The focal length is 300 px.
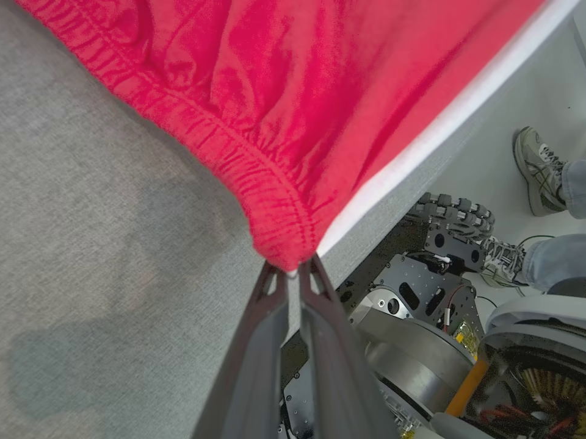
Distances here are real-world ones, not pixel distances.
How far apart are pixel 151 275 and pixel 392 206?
17.1 centimetres

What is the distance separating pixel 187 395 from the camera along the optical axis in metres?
0.173

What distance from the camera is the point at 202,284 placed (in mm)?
169

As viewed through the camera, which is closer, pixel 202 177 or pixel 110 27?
pixel 110 27

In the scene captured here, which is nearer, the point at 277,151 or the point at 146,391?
the point at 277,151

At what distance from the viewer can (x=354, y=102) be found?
0.488 feet

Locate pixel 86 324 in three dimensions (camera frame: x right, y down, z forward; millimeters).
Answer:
(-99, 50, 145)

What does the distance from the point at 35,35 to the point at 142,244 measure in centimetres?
10.4

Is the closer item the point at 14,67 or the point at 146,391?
the point at 14,67

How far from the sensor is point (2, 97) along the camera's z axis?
0.399 feet

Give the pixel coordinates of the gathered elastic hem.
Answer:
(276, 226)

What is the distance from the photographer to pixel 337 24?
0.154 m

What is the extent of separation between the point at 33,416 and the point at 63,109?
144 mm

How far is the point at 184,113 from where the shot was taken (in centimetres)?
12.7

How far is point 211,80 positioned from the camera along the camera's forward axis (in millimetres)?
132

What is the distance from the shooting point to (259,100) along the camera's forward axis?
138 millimetres

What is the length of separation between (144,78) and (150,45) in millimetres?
15

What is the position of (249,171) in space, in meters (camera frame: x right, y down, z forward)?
(-0.017, -0.019, 0.118)
